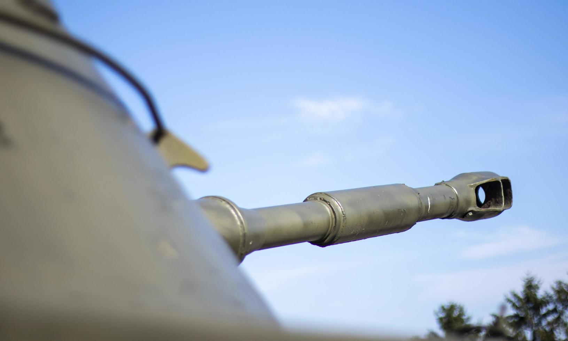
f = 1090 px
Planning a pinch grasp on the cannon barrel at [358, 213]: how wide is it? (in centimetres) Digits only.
22
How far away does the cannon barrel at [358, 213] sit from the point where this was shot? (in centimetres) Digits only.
497
